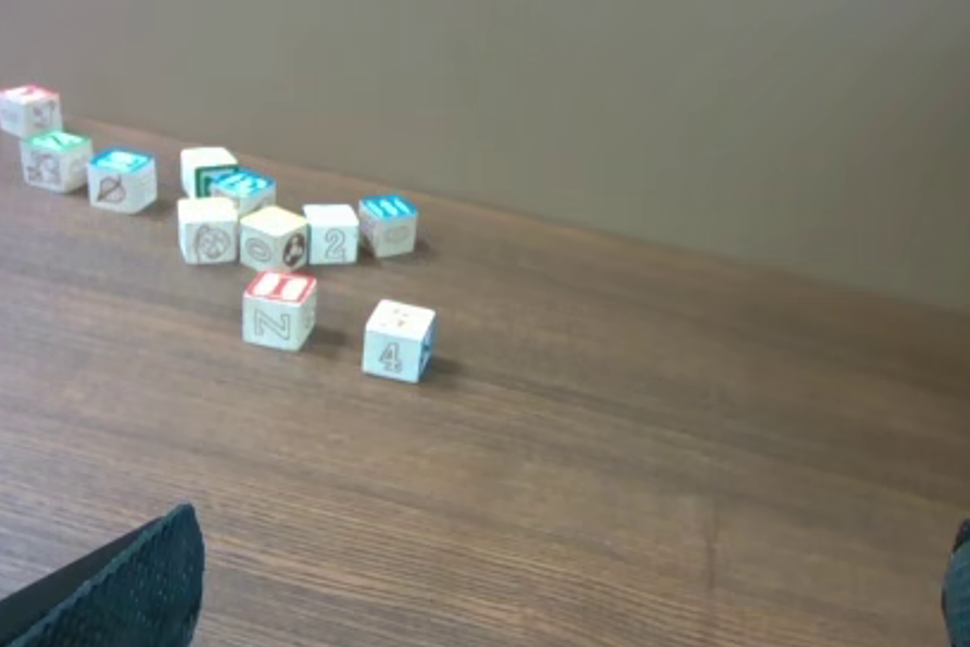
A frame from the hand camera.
Prompt: Determine whether the cube near (400, 327) is narrower than 50 millimetres.
Response: Yes.

